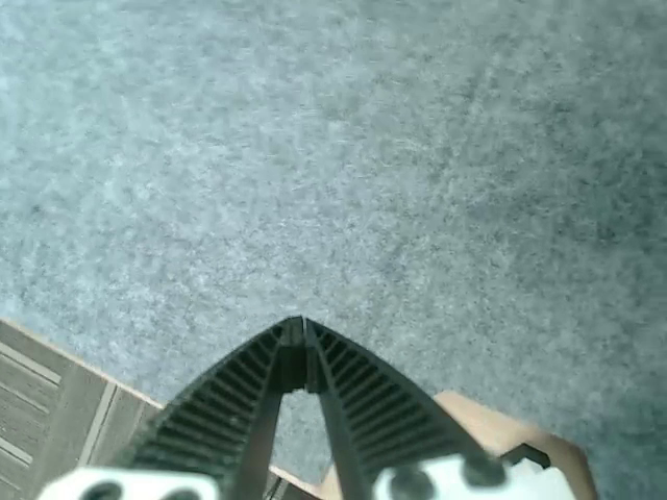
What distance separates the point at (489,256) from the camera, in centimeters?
23.9 centimeters.

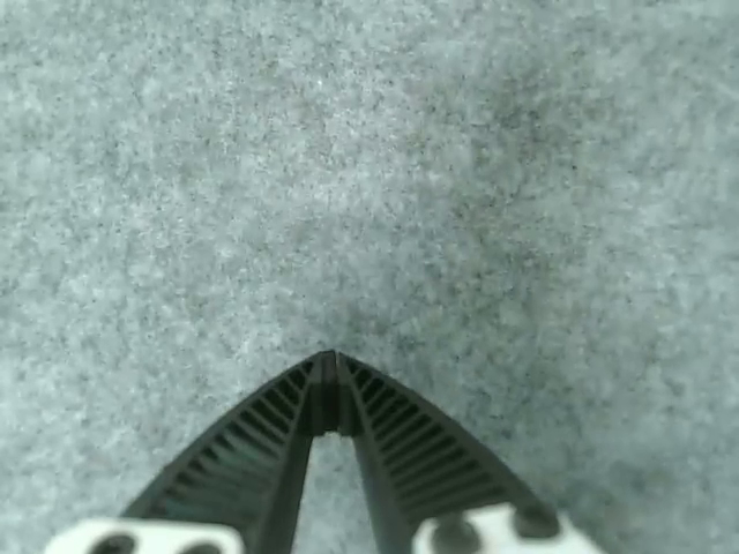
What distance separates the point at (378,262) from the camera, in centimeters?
14.9 centimeters.

